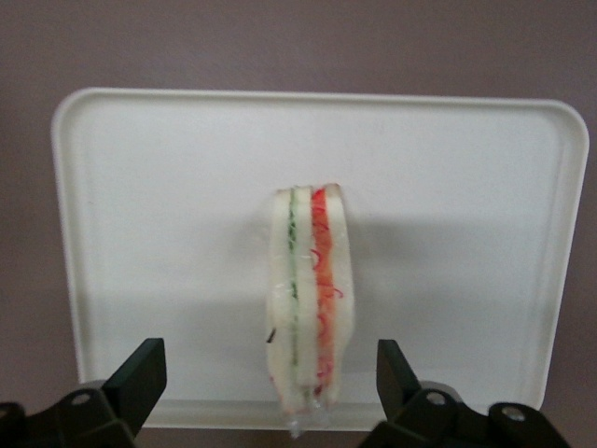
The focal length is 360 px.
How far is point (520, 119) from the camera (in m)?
0.260
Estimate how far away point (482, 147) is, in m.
0.263
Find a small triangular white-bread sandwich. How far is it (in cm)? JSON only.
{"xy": [308, 313], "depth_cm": 21.9}
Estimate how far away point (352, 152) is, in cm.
26.4
